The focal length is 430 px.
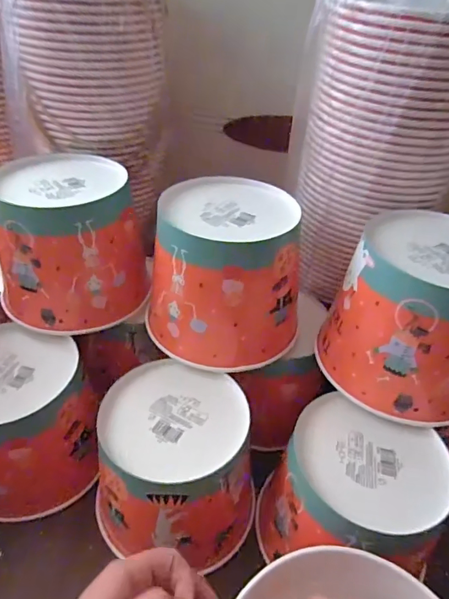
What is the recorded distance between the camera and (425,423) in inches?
15.14

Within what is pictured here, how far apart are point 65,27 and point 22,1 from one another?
0.045m

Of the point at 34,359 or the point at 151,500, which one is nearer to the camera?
the point at 151,500

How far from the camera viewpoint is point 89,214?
0.402 m

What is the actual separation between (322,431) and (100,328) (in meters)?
0.248

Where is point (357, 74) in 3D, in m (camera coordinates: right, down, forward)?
(0.116, -0.196, 0.378)

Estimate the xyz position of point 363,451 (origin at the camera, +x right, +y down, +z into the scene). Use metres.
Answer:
(0.120, 0.132, 0.376)

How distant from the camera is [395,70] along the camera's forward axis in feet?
1.158

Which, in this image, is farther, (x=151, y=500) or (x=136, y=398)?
(x=136, y=398)

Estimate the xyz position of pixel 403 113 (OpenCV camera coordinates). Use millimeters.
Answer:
(154, -160, 372)

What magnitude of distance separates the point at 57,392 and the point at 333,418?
0.253 metres

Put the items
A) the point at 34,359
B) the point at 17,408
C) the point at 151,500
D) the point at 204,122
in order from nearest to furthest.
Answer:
the point at 151,500
the point at 17,408
the point at 34,359
the point at 204,122

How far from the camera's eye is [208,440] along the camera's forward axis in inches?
14.61

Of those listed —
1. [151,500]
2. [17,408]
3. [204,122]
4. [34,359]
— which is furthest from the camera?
[204,122]

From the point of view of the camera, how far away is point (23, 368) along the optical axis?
0.429 m

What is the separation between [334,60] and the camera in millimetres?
391

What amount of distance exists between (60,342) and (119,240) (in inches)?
4.82

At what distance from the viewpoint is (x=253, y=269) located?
1.218 feet

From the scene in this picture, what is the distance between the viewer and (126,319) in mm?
478

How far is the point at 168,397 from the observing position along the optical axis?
16.05 inches

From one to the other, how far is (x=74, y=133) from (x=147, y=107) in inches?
3.45

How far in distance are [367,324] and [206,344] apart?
147 mm

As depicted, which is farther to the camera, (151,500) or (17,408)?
(17,408)
